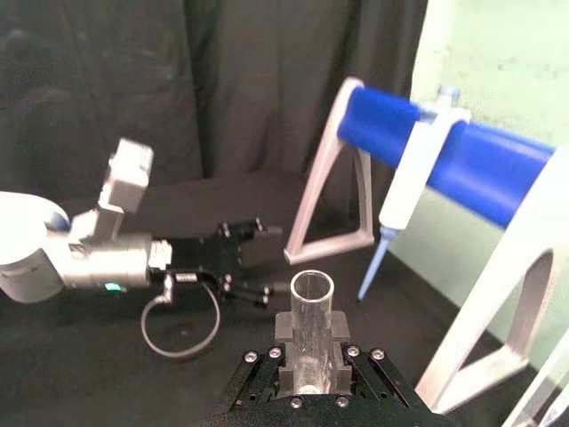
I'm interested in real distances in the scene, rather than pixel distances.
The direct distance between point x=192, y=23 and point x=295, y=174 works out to 39.5 cm.
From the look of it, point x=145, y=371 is 39.0 cm from the camera.
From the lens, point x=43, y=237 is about 32.3 cm away.
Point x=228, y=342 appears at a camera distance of 42.8 cm.
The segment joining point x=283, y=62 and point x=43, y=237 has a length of 59.6 cm.
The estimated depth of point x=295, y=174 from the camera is 87.1 cm.
